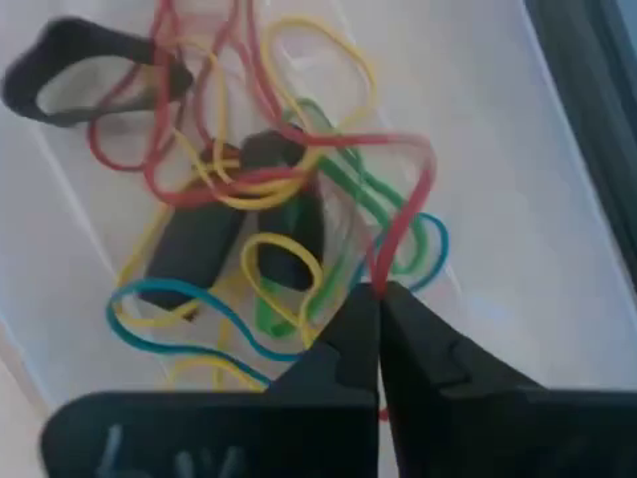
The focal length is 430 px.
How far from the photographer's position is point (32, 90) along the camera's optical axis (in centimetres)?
14.0

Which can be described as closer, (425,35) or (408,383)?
(408,383)

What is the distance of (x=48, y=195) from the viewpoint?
0.154m

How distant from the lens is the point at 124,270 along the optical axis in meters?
0.159

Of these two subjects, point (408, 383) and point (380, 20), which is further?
point (380, 20)

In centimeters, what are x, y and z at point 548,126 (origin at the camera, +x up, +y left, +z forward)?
(4.6, -9.5, 17.7)

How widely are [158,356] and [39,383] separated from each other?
44mm

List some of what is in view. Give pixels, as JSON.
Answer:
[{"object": "red band", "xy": [416, 209]}]

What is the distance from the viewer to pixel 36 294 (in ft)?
0.513

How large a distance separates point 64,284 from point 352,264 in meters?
0.107

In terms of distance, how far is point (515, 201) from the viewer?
17.8 centimetres

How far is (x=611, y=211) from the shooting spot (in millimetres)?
183

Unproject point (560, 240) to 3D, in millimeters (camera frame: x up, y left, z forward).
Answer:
(-1, -103, 182)

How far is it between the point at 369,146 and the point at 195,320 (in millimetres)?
93

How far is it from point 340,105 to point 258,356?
101mm

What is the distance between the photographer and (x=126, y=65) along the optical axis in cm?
15.4

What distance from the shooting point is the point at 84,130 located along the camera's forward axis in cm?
15.4

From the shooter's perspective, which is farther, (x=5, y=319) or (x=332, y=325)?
(x=5, y=319)
